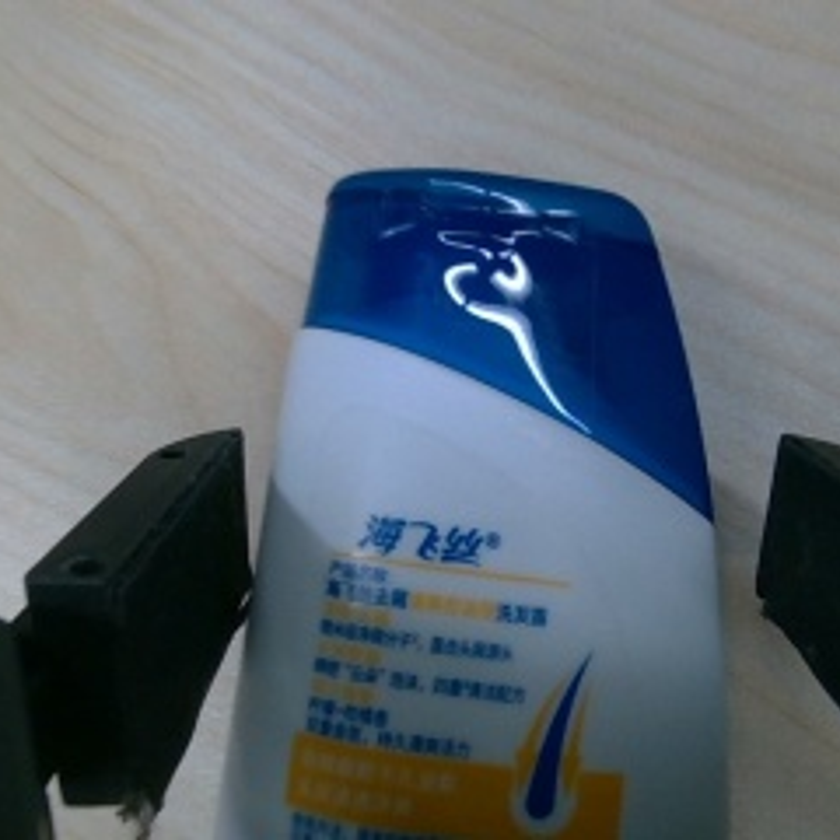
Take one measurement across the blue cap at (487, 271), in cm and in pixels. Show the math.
Real size ≈ 4.7 cm
Opposite edges: (331, 196), (684, 366)
Size in the image = √((684 - 331)² + (366 - 196)²) = 392 px
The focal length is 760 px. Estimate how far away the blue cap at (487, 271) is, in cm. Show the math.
Depth = focal length · real size / size in the image = 760 · 4.7 / 392 = 9.1 cm
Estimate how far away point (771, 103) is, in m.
0.122
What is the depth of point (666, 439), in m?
0.085
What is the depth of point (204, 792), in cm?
9.8
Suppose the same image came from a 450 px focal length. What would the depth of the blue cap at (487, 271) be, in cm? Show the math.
Depth = focal length · real size / size in the image = 450 · 4.7 / 392 = 5.4 cm
